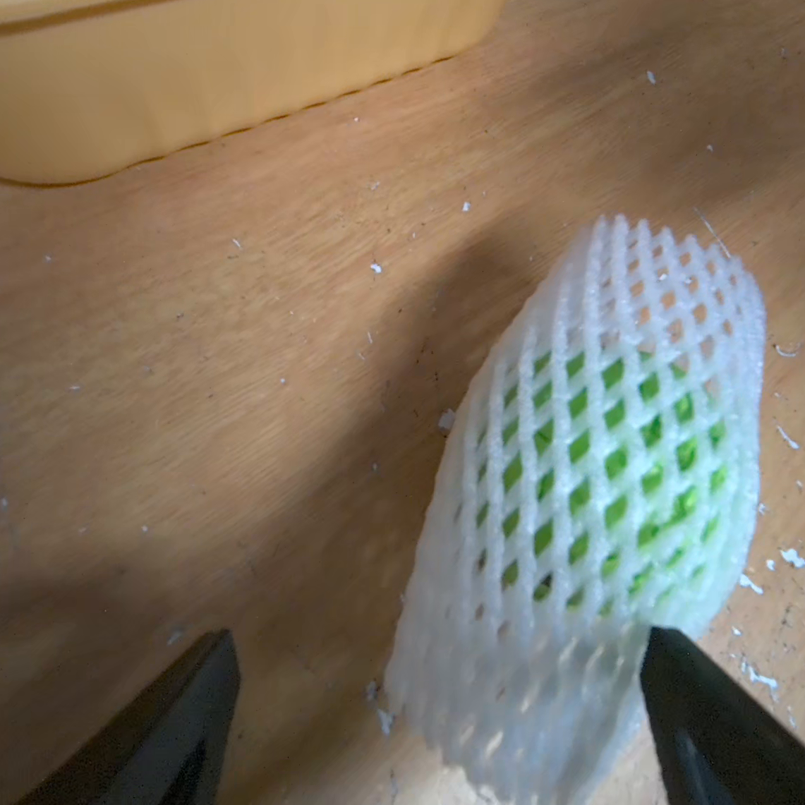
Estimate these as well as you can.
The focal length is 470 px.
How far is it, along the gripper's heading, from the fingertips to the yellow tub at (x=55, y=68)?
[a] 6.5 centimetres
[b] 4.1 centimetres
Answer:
a
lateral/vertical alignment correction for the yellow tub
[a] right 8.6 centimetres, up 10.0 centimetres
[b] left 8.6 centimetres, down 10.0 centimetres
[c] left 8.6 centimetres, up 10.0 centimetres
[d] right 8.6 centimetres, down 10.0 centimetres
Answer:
c
